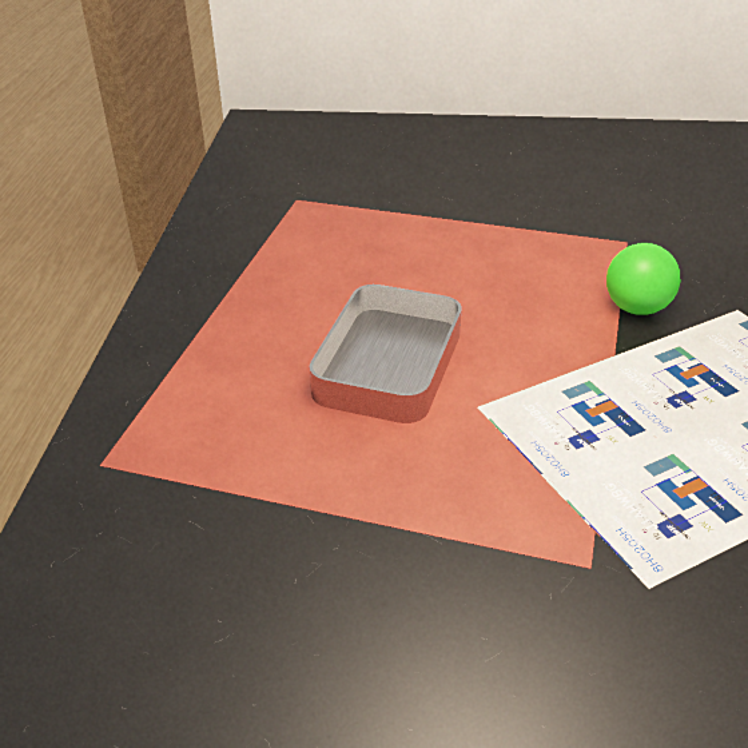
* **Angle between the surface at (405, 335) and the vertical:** 90°
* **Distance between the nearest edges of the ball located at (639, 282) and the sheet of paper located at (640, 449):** 2.6 centimetres
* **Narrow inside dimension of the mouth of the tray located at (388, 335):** 9.7 centimetres
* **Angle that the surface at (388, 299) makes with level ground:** 90°
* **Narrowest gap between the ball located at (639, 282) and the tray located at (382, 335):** 14.4 centimetres
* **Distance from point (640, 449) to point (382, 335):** 25.2 centimetres
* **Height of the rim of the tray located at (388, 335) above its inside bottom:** 2.7 centimetres
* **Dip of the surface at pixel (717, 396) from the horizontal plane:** 0°
